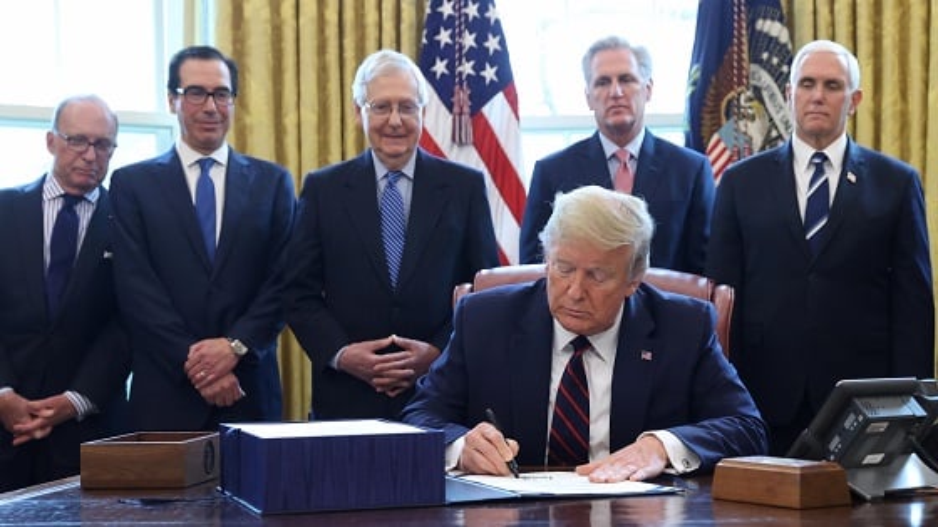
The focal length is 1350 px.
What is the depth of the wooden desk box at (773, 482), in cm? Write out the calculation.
Endpoints: (712, 477), (849, 488)
Real span ≈ 25.2 cm
Span in the image = sqrt((849 - 712)^2 + (488 - 477)^2) = 137 px
Depth = focal length * real span / span in the image = 1350 * 25.2 / 137 = 248.3 cm
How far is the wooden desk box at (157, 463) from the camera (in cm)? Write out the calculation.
Endpoints: (80, 460), (219, 460)
Real span ≈ 27.6 cm
Span in the image = 219 - 80 = 139 px
Depth = focal length * real span / span in the image = 1350 * 27.6 / 139 = 268.1 cm
